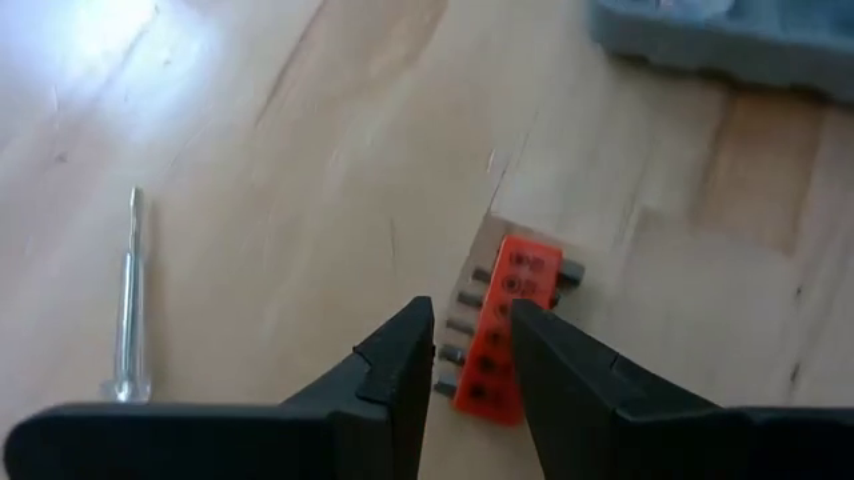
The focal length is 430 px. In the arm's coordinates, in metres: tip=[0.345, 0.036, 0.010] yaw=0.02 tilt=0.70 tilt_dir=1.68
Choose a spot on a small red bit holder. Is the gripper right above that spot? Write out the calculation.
Small red bit holder: at (505, 327)
Where the gripper would land: (470, 320)
Gap right in the image ≈ 0.009 m
Gap up in the image ≈ -0.002 m
Image right, in the arm's axes = (cos(yaw), sin(yaw)) = (cos(0.02), sin(0.02)) = (1.000, 0.020)
Image up, in the arm's axes = (-sin(yaw), cos(yaw)) = (-0.020, 1.000)
Move = gap right × image right + gap up × image up = 0.009 × (1.000, 0.020) + (-0.002) × (-0.020, 1.000) = (0.009, -0.002) m
New position = tip + move = (0.345, 0.036) + (0.009, -0.002) = (0.354, 0.034) m
Length of the move = √(0.009² + (-0.002)²) = 0.009 m
Lined up (within 0.02 m)? 0.009 < 0.02, so yes
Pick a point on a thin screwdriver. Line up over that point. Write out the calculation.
Thin screwdriver: at (130, 294)
Where the gripper would land: (470, 320)
Gap right in the image ≈ -0.107 m
Gap up in the image ≈ 0.012 m
Image right, in the arm's axes = (cos(yaw), sin(yaw)) = (cos(0.02), sin(0.02)) = (1.000, 0.020)
Image up, in the arm's axes = (-sin(yaw), cos(yaw)) = (-0.020, 1.000)
Move = gap right × image right + gap up × image up = -0.107 × (1.000, 0.020) + 0.012 × (-0.020, 1.000) = (-0.107, 0.010) m
New position = tip + move = (0.345, 0.036) + (-0.107, 0.010) = (0.238, 0.046) m
Length of the move = √((-0.107)² + 0.010²) = 0.107 m
Lined up before moving (within 0.02 m)? 0.107 ≥ 0.02, so no
